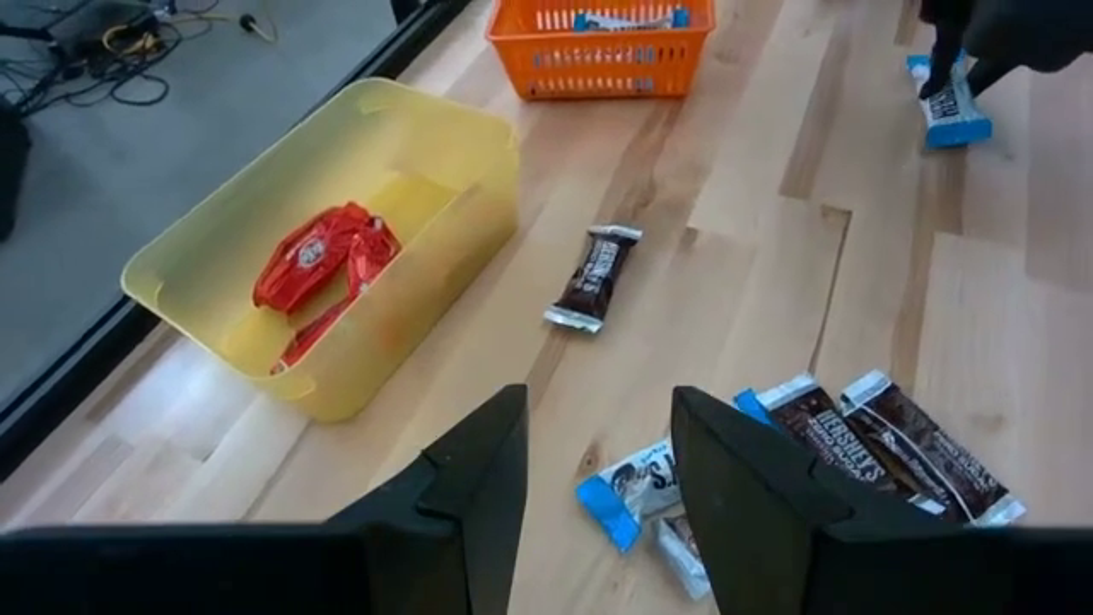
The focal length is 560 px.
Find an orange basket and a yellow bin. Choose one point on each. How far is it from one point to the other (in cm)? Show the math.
Orange basket: at (564, 62), depth ≈ 38.0 cm
Yellow bin: at (393, 151), depth ≈ 37.1 cm
Difference across the image ≈ 13.1 cm
Depth difference = 38.0 - 37.1 = 0.9 cm
Distance = sqrt(difference across the image^2 + depth difference^2) = sqrt(13.1^2 + 0.9^2) = 13.1 cm
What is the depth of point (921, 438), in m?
0.236
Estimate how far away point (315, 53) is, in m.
2.151
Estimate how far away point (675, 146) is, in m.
0.372
